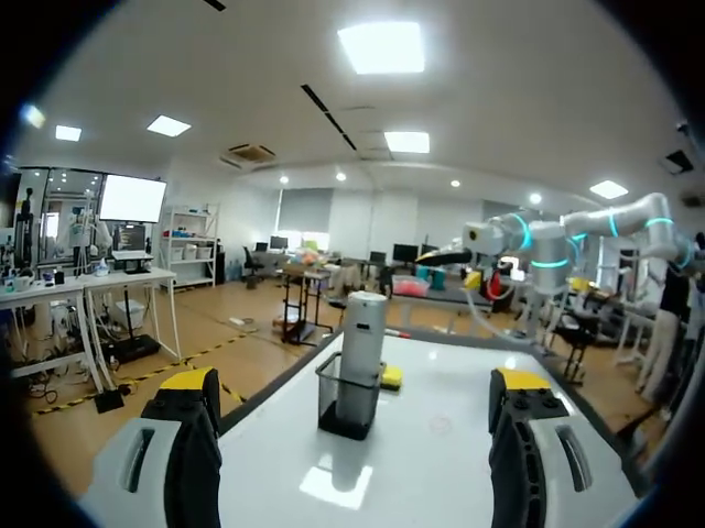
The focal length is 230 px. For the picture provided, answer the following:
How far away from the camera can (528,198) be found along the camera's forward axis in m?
3.935

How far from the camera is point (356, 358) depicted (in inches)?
10.45

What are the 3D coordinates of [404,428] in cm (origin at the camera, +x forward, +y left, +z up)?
(28.8, -7.0, -23.4)

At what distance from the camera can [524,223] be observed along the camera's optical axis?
19.02 inches

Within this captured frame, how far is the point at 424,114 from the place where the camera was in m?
2.156

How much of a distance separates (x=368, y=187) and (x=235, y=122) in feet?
10.950

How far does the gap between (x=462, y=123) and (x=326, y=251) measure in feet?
13.114

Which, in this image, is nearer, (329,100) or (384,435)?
(384,435)

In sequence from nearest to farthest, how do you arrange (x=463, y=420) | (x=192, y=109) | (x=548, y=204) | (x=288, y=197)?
(x=463, y=420)
(x=192, y=109)
(x=548, y=204)
(x=288, y=197)

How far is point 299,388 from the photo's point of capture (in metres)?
0.369

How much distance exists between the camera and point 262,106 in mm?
2059

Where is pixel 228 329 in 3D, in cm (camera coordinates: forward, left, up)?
(231.2, 147.2, -65.1)

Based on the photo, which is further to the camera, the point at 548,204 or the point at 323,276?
the point at 548,204

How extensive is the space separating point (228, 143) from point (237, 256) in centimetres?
285.2

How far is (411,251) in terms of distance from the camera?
15.593 feet

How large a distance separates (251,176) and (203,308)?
320.4 cm

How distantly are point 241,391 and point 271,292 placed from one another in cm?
332.4

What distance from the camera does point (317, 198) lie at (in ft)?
17.581

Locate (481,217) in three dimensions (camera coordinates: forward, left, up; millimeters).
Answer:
(4668, -2810, 1254)

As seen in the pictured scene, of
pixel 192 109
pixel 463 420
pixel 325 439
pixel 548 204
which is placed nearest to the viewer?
pixel 325 439

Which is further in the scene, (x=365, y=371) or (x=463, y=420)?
(x=463, y=420)

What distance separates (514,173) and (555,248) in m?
3.820

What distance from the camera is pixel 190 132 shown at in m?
2.342
